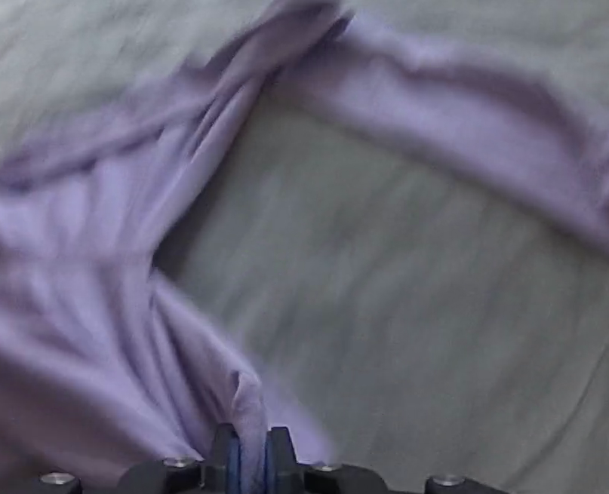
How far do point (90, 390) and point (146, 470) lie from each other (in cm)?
8.2

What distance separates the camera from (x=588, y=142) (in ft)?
0.784

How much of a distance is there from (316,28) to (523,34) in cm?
12.4

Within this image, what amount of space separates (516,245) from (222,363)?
0.407 ft

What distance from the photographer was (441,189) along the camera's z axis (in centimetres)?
23.7

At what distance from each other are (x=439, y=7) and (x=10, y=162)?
0.937ft

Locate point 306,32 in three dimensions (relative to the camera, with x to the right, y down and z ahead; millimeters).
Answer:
(3, -123, 304)

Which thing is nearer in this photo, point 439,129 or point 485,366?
point 485,366

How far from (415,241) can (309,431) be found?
0.088 meters

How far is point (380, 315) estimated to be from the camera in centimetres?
20.5

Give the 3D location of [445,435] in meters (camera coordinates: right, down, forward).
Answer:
(0.047, 0.060, 0.171)

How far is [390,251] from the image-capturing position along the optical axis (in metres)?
0.222

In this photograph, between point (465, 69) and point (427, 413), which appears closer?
point (427, 413)

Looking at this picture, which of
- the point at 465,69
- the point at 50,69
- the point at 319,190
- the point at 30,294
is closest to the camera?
the point at 30,294

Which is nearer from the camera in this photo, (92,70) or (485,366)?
(485,366)

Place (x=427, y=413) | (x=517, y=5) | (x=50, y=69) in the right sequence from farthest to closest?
(x=50, y=69)
(x=517, y=5)
(x=427, y=413)

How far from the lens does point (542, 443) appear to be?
0.533 ft

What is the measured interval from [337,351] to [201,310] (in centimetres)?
5.9

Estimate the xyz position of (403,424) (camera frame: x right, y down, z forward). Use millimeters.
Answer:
(33, 58, 177)

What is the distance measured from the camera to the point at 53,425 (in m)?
0.164

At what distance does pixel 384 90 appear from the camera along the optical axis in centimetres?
28.3

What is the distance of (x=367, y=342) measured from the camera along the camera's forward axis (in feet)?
0.652

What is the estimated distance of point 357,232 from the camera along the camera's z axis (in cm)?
23.1
